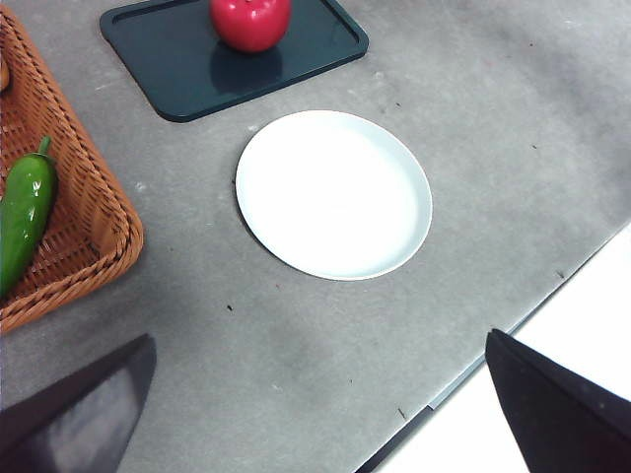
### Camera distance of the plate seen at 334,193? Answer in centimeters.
43.0 centimeters.

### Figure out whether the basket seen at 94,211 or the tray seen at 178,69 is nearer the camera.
The basket.

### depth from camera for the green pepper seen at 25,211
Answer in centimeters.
32.5 centimeters.

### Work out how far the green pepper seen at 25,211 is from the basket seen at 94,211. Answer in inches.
1.8 inches.

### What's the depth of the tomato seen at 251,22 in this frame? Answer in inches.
17.7 inches.

